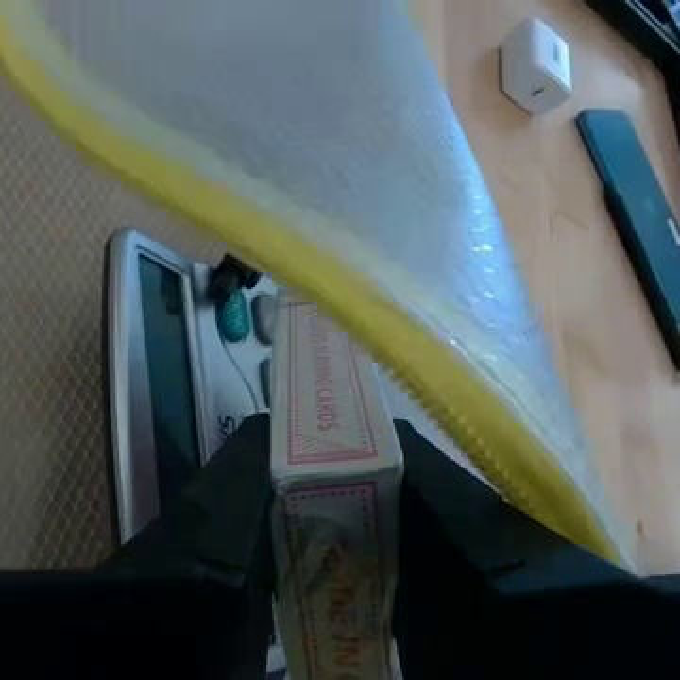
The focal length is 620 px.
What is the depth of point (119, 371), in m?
0.159
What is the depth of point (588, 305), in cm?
36.8
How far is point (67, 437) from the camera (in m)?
0.179
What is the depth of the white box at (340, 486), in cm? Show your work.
Actual size ≈ 1.6 cm
Edge pixels: (274, 486), (399, 486)
Size in pixels = 399 − 274 = 125 px
Depth = focal length × actual size / size in pixels = 620 × 1.6 / 125 = 7.9 cm
